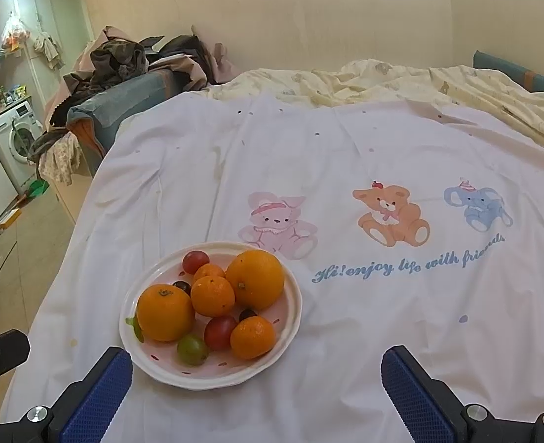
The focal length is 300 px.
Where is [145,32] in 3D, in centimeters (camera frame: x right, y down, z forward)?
(-68.7, -110.2, 138.4)

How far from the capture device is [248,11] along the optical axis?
135.7 centimetres

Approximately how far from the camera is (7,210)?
1851 mm

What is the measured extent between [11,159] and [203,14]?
199.7 centimetres

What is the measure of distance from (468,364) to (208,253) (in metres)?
0.325

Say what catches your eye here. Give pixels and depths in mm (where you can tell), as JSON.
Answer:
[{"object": "sheet", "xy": [417, 330], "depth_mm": 269}, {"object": "yellow quilt", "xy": [540, 112]}, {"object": "white plate", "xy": [165, 374], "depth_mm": 241}]

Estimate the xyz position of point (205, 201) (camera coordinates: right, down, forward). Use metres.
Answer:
(-0.107, -0.033, 0.484)

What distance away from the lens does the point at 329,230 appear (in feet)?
1.326

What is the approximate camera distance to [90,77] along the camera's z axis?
78.6 cm

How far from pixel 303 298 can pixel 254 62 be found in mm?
1522

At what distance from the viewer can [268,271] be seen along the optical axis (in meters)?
0.306

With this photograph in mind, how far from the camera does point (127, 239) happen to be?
1.368 ft

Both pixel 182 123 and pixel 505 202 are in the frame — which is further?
pixel 182 123

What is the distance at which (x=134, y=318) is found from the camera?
297mm

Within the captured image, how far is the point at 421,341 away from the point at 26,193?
290.2 centimetres

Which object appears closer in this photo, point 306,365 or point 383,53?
point 306,365

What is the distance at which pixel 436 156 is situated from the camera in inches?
21.31
